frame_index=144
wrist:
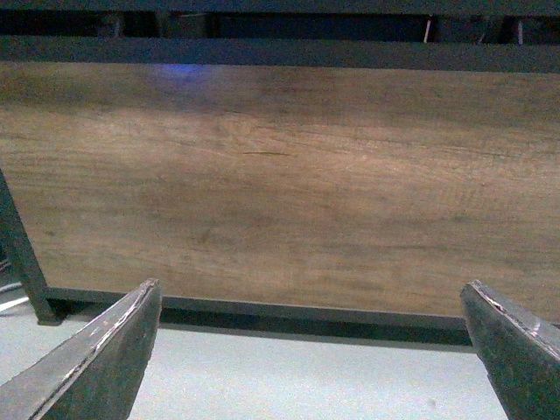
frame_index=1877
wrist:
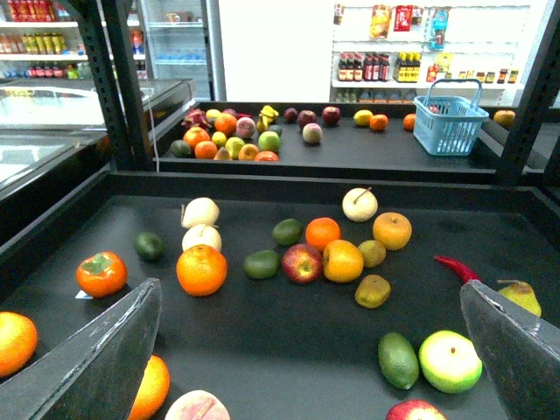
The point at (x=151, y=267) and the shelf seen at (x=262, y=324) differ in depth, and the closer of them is the shelf seen at (x=262, y=324).
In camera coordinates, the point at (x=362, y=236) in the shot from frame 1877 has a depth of 85 centimeters.
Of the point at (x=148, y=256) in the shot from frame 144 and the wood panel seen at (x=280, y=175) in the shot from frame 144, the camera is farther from the point at (x=148, y=256) in the shot from frame 144.
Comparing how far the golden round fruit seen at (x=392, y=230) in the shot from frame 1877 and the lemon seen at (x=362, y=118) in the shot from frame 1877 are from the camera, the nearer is the golden round fruit.
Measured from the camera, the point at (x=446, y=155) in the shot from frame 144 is 46 centimeters away.
